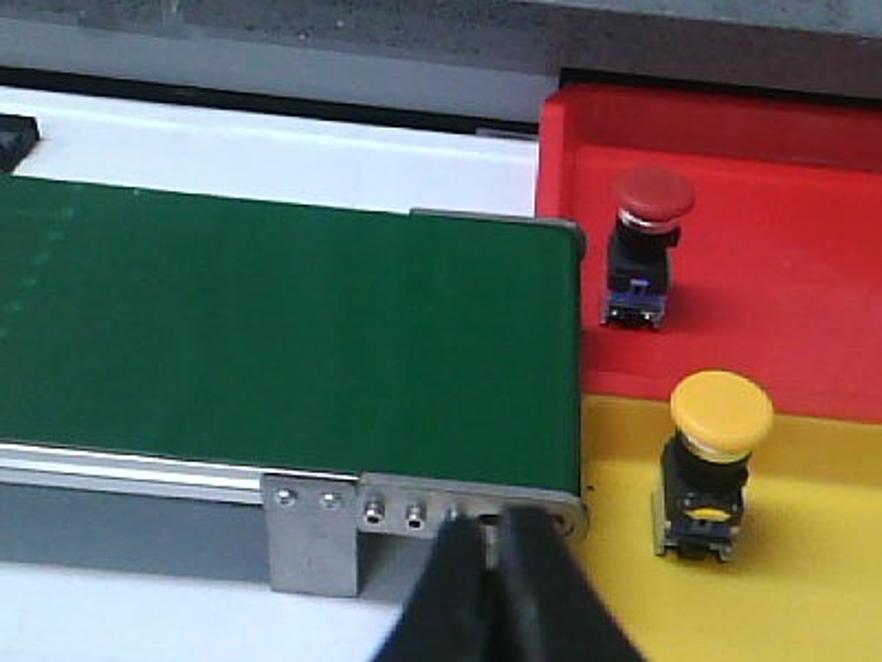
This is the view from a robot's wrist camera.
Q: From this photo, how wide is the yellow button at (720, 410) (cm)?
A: 3.6
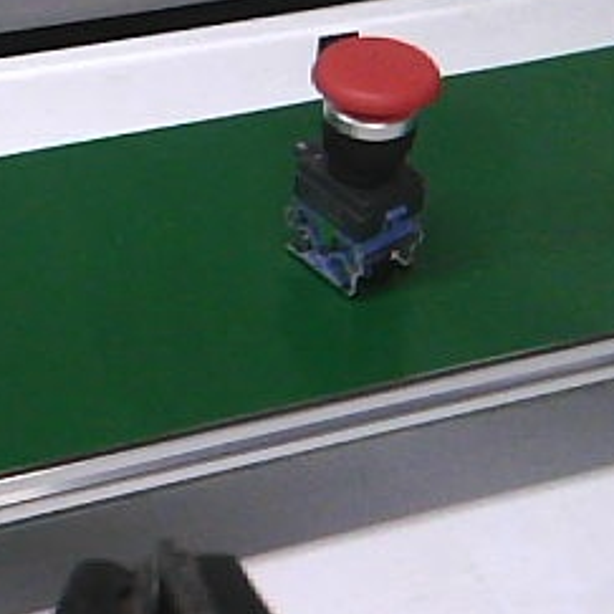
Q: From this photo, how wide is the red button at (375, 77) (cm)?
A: 3.6
